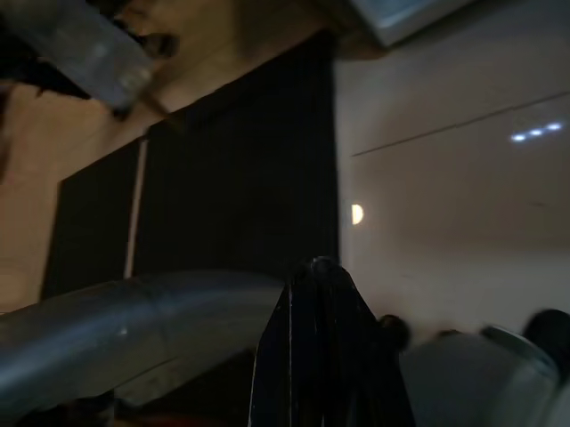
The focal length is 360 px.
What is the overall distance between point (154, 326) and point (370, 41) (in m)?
0.805

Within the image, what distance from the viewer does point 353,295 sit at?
85mm

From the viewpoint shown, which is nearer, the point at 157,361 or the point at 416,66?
the point at 157,361

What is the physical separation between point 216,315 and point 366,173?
1.870 ft

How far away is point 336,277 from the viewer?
9.0cm

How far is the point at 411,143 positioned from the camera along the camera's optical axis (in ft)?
2.548

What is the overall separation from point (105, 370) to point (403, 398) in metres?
0.294

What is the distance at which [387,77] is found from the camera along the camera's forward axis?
82.3 cm

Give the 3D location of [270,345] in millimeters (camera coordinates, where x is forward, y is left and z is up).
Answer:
(75, 4, -29)

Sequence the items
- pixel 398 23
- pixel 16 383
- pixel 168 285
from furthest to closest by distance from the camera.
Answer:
1. pixel 398 23
2. pixel 168 285
3. pixel 16 383

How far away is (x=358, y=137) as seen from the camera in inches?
33.36

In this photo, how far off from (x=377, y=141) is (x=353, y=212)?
17.1 centimetres

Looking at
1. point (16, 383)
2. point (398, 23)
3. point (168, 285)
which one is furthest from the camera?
point (398, 23)

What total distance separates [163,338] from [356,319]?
0.928ft

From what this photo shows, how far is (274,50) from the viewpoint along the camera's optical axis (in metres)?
1.045

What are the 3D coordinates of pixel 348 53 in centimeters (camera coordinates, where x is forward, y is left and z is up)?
(88.8, -15.1, 37.9)

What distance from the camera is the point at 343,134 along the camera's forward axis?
2.835ft

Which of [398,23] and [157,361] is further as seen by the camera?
[398,23]

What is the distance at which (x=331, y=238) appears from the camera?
824mm

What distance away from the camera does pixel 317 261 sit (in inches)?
4.09

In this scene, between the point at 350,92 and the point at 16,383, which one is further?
the point at 350,92

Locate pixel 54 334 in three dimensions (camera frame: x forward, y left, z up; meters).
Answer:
(0.268, 0.175, -0.096)

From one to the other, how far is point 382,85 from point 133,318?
73.3cm
